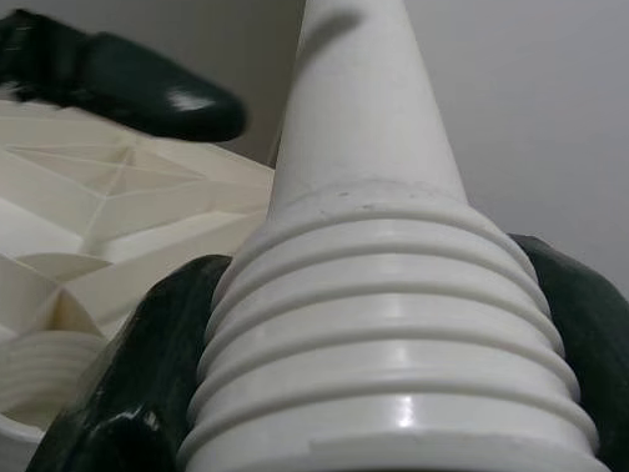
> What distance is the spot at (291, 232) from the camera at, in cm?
about 6.4 centimetres
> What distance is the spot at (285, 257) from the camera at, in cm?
about 6.1 centimetres
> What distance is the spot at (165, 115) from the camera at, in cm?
about 12.4 centimetres
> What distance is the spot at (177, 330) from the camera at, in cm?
about 6.6 centimetres
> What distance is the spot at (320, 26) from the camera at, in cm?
about 12.0 centimetres
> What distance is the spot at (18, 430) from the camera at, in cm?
about 14.3 centimetres
